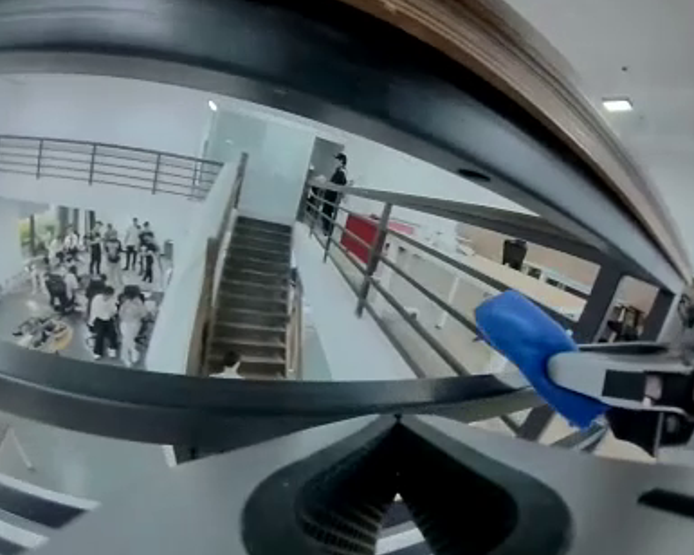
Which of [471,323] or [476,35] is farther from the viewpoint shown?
[471,323]

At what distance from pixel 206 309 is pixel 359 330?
3120mm

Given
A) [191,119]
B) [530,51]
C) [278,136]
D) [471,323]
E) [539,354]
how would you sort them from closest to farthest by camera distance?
1. [530,51]
2. [539,354]
3. [471,323]
4. [191,119]
5. [278,136]

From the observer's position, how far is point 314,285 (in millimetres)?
3147

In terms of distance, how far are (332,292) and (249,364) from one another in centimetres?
235.2

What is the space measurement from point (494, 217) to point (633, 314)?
3.722 m

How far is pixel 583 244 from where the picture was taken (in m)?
0.533

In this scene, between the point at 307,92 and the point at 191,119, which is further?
the point at 191,119

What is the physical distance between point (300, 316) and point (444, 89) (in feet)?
13.246

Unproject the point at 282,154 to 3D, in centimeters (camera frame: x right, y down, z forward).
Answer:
(-180.6, -329.8, 700.1)

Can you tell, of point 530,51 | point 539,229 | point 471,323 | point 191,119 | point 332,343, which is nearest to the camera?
point 530,51

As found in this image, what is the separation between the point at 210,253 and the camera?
3925 mm

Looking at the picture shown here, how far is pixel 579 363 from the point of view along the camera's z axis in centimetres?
14.3

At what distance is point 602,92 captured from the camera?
217.4 cm

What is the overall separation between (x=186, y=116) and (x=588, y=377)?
7025 millimetres

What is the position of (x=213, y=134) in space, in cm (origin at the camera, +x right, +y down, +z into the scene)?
(-351.1, -362.8, 636.3)

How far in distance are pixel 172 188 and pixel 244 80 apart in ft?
21.634

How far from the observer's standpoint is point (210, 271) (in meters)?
3.958

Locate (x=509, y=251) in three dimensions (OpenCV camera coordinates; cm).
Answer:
(250.6, -41.9, 373.6)

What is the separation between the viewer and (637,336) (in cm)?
220.7

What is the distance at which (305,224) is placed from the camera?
5.785 metres

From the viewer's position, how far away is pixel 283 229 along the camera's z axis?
5827 mm

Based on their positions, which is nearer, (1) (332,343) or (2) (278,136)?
(1) (332,343)
